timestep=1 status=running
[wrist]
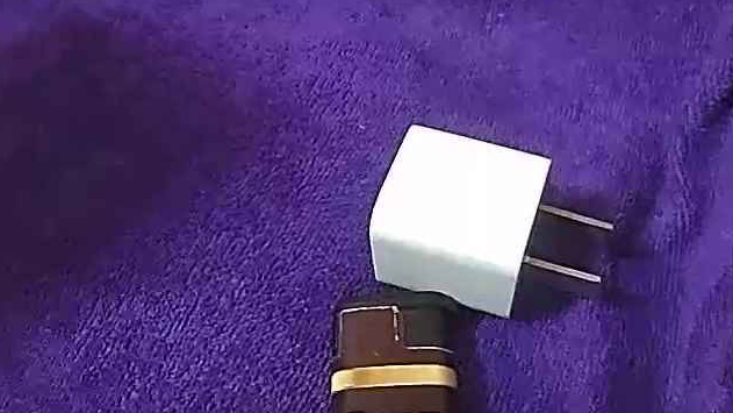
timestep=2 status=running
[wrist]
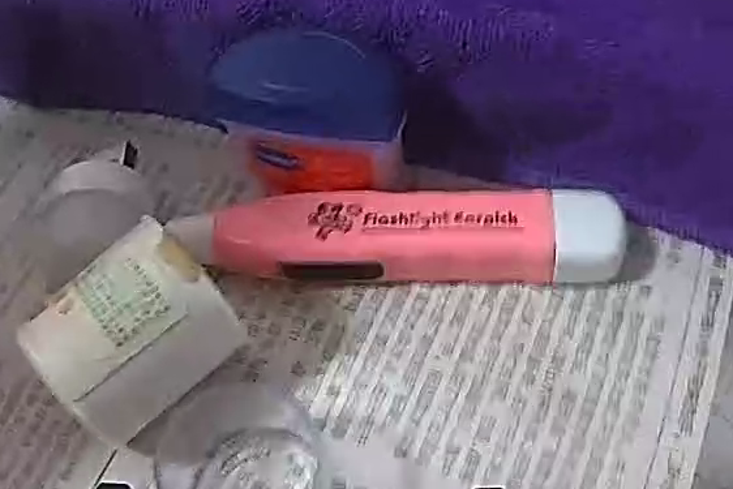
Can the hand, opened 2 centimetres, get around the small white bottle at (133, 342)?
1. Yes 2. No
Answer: 2
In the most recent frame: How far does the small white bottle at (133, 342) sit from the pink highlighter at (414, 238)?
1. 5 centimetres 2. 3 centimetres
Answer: 1
